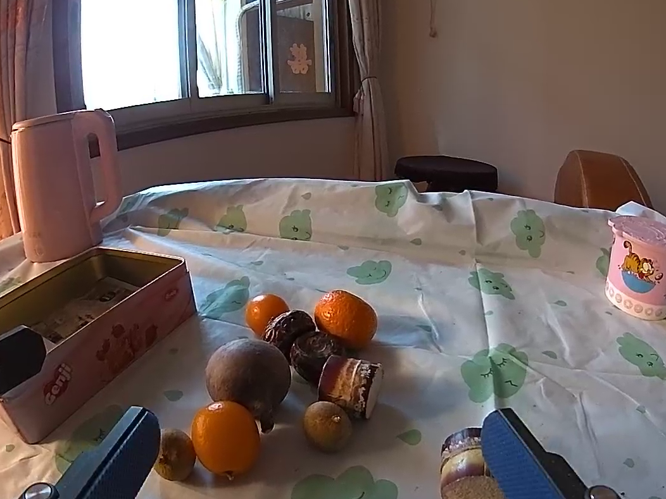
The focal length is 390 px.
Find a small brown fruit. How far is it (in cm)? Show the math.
Position in the image: (327, 422)
Opposite edges: (303, 415), (349, 438)
Apparent size = sqrt((349 - 303)**2 + (438 - 415)**2) = 51 px
Real size ~ 2.7 cm
Depth = focal length * real size / apparent size = 390 * 2.7 / 51 = 20.6 cm
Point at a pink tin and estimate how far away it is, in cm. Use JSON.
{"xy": [651, 252], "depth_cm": 26.7}
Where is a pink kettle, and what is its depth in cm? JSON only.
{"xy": [60, 209], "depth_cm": 46.4}
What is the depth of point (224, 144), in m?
1.579
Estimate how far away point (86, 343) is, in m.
0.231
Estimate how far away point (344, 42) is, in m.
2.066
